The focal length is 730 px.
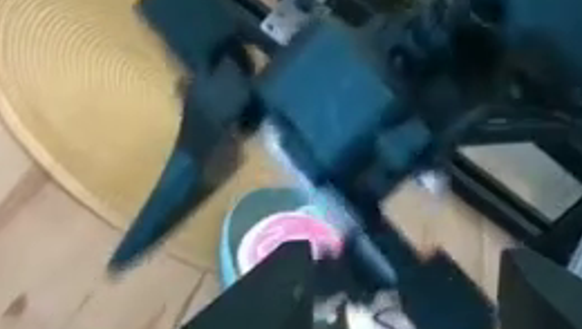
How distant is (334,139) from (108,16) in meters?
0.46

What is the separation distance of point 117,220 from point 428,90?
291 millimetres

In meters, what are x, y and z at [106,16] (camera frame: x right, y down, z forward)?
(-0.162, -0.131, 0.655)

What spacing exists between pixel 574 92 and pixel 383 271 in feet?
0.31

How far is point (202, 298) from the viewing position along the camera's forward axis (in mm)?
493

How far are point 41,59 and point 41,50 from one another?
1.0 cm

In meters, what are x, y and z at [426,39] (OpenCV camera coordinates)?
(0.050, -0.046, 0.262)

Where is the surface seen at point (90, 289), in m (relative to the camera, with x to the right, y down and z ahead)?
(-0.119, 0.075, 0.446)

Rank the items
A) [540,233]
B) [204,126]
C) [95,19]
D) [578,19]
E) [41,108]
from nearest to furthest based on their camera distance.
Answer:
[578,19]
[204,126]
[41,108]
[95,19]
[540,233]

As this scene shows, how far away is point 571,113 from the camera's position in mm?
232

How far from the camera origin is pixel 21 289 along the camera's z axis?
42.0cm

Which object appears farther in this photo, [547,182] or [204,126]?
[547,182]

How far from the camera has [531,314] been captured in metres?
0.09

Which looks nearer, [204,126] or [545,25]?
[545,25]

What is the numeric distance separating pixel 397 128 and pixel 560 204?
2.419 feet

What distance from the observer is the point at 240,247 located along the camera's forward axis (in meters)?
0.53

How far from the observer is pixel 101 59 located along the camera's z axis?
61.0 cm

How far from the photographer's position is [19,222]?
1.478 feet

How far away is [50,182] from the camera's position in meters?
0.49

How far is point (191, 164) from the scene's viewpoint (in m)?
0.28

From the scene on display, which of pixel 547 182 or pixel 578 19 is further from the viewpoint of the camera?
pixel 547 182

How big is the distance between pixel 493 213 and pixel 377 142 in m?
0.61

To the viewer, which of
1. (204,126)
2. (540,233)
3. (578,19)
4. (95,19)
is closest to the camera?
(578,19)
